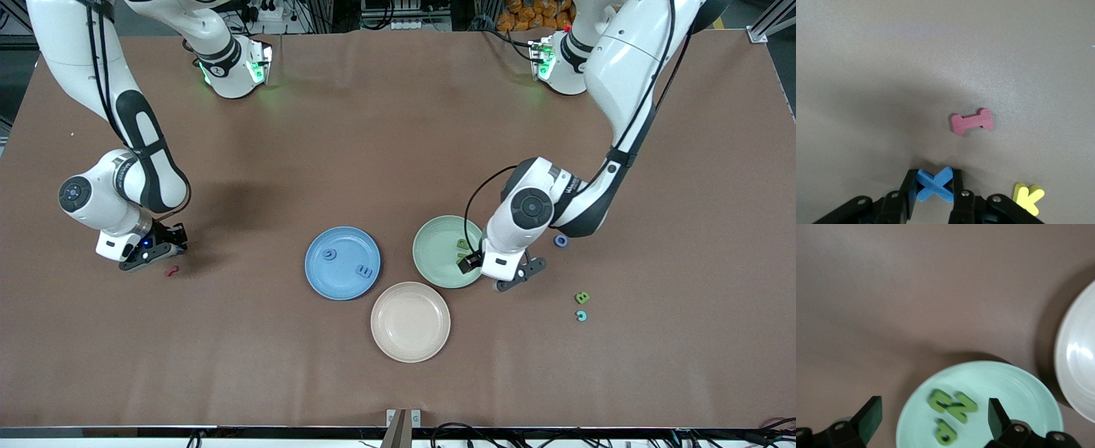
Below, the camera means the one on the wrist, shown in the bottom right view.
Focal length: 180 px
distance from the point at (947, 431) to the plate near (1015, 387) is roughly 101 mm
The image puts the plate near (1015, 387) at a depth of 221 mm.
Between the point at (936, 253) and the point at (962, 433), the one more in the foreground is the point at (936, 253).
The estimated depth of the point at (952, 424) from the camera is 233 mm.
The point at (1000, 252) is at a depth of 202 mm.
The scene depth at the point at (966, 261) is 202 mm.
